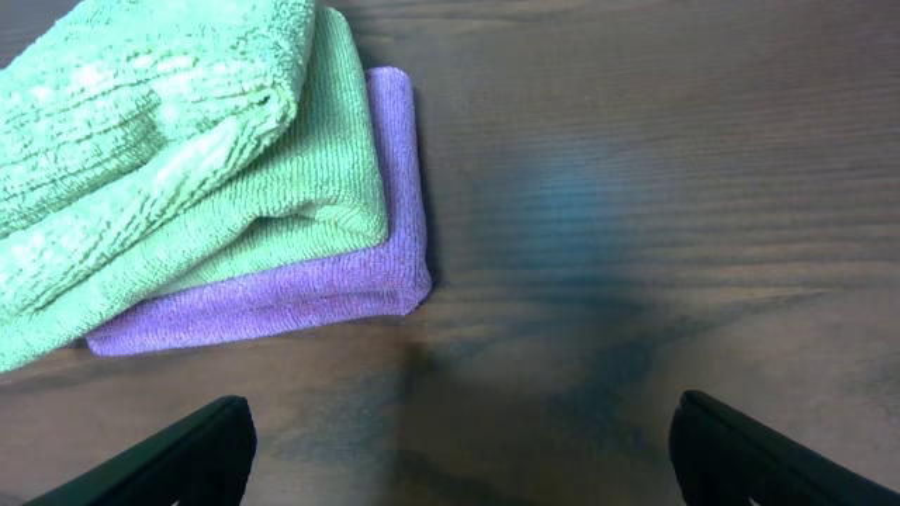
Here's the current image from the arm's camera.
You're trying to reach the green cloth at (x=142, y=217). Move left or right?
left
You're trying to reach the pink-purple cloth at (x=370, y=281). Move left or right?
left
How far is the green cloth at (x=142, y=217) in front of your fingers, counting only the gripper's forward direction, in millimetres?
57
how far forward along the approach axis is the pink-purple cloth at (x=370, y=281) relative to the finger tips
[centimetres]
7.7
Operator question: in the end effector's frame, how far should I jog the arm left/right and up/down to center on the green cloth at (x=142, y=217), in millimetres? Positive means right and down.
[-94, -22]
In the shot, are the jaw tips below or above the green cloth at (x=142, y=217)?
below
